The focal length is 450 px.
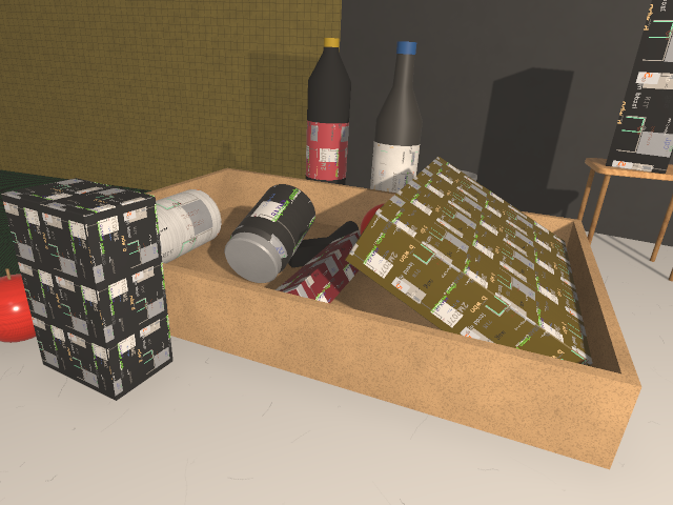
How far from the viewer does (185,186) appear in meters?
0.723

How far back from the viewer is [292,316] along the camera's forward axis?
388 millimetres

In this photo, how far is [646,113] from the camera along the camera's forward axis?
587 mm

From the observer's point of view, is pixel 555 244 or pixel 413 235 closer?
pixel 413 235

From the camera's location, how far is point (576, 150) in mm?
921

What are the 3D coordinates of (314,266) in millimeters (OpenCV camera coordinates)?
(-24, 16, 499)

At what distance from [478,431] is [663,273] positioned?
1.658 ft

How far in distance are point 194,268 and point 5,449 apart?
0.306m

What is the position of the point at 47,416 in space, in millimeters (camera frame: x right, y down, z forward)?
(-225, 127, 348)

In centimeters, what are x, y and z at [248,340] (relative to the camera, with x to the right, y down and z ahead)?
(-8.2, 8.2, 41.8)

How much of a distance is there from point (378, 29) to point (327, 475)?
0.982m

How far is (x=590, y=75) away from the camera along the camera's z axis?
869 millimetres

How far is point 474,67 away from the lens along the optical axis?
0.959 metres

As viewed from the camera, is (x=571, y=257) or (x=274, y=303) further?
(x=571, y=257)

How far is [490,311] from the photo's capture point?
366 mm

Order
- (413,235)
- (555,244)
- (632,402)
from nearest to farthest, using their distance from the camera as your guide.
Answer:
(632,402) < (413,235) < (555,244)

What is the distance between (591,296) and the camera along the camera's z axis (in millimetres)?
443

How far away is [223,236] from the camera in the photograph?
28.01 inches

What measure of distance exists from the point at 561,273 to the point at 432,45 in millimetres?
687

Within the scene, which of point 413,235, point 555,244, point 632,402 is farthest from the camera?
point 555,244

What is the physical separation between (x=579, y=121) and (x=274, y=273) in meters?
0.734

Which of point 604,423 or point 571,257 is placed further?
point 571,257

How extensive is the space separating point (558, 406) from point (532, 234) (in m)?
0.281
